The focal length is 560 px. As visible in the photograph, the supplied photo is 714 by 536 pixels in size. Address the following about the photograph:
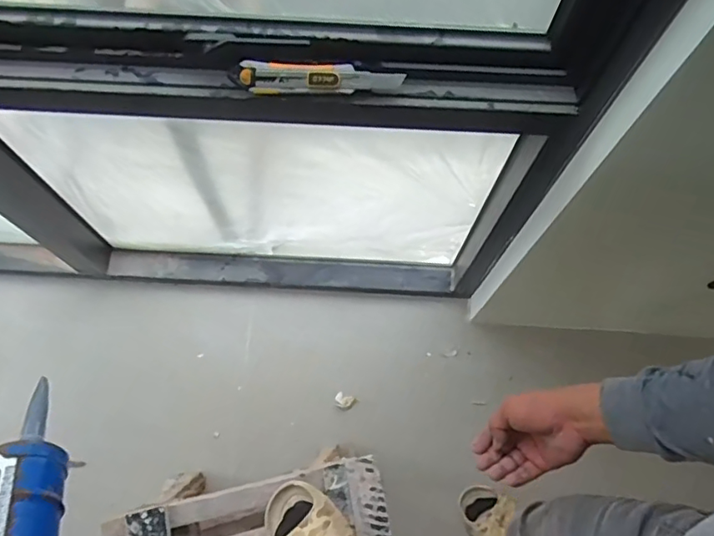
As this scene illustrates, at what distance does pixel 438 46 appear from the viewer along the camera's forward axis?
2.224ft

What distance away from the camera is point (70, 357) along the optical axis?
1.39 m

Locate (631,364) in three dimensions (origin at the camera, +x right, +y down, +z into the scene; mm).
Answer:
(676, 238, 1373)

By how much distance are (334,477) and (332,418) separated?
483mm

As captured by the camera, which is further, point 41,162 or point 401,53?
point 41,162

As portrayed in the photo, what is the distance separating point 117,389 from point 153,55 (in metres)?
0.95

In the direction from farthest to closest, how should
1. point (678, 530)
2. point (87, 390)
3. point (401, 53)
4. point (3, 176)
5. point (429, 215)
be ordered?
point (87, 390) > point (429, 215) > point (3, 176) > point (401, 53) > point (678, 530)

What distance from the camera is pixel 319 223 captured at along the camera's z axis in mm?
1286

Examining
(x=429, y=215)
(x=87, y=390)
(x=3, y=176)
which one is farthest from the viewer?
(x=87, y=390)

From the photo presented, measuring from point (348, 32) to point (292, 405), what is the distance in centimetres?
94.5

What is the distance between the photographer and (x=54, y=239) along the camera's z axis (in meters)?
1.22

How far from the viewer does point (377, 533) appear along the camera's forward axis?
83.5 centimetres

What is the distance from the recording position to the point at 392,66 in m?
0.70

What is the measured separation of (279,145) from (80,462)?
908 mm

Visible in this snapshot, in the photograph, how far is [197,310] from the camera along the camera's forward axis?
143.1cm

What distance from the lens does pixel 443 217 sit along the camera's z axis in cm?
123.4

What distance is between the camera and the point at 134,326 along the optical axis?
1.42 meters

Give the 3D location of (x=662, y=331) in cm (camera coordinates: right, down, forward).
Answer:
(72.9, 15.0, 132.8)

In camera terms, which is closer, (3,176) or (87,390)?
(3,176)

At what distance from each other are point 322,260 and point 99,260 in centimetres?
55.3

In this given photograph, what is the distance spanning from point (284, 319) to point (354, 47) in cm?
85.1

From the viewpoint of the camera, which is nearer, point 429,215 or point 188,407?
point 429,215

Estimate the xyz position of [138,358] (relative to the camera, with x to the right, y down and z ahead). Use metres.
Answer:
(-0.550, 0.228, 1.404)
